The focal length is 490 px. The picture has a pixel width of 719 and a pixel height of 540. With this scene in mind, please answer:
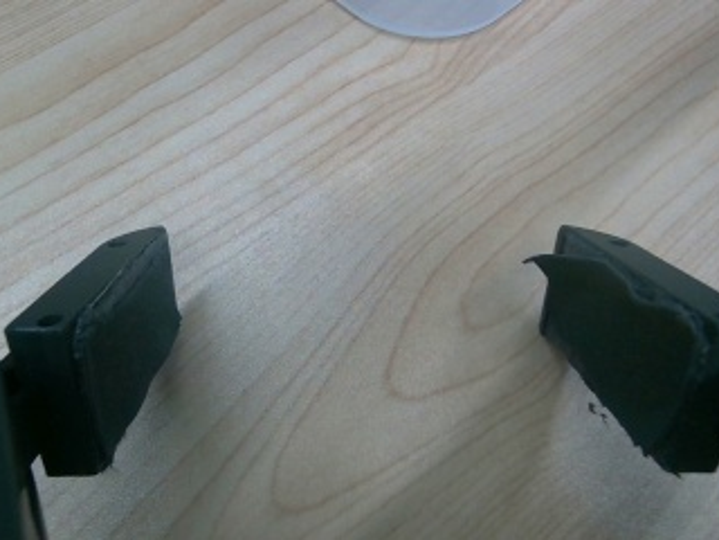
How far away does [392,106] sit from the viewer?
131 mm

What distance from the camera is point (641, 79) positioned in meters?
0.141

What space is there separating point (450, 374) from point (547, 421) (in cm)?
2.1

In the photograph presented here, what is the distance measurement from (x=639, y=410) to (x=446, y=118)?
0.083 metres

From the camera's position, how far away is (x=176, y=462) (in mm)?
93

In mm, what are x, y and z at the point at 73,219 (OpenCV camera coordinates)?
(-69, -12, 112)

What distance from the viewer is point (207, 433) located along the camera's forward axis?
0.096 meters

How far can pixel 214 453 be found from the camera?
0.309 ft

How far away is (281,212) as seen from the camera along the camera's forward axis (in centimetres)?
11.6

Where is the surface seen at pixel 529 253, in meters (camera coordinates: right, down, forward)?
(0.039, -0.004, 0.116)

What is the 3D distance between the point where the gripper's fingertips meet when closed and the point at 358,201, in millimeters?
20

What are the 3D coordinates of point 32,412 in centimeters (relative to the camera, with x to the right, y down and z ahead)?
(-4.3, 1.9, 6.1)

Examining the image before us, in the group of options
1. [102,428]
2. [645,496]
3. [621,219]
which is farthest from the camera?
[621,219]

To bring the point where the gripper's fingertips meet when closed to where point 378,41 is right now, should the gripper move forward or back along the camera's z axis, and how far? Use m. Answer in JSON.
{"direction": "forward", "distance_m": 0.028}

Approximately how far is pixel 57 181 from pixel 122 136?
2.0cm

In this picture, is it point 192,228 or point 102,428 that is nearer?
point 102,428

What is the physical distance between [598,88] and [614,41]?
0.019 meters

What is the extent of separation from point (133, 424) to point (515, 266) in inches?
3.52

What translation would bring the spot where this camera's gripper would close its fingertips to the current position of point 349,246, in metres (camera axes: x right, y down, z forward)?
(-0.005, -0.008, 0.002)

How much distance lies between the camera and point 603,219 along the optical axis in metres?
0.122

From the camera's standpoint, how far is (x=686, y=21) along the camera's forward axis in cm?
15.1

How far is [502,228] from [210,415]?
0.078 m

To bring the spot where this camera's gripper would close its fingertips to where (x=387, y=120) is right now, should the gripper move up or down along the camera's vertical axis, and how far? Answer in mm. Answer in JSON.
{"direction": "up", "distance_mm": 41}

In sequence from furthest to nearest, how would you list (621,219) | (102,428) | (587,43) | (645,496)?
(587,43) > (621,219) > (645,496) > (102,428)

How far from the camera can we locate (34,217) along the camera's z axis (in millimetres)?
112

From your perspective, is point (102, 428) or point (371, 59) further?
point (371, 59)
